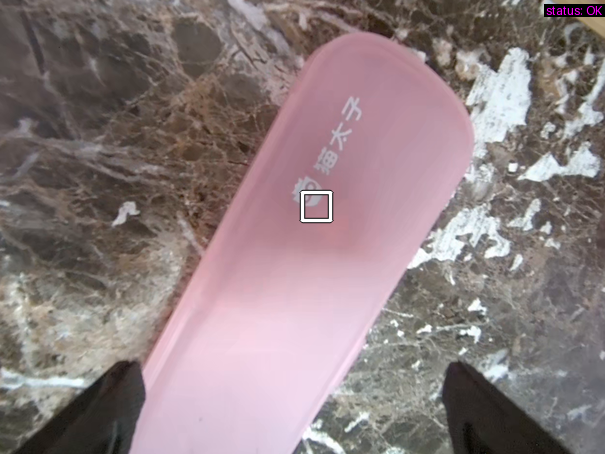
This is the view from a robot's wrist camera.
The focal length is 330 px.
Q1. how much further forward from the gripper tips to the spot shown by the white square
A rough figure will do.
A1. about 4 cm

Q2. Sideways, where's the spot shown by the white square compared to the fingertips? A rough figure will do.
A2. right by 1 cm

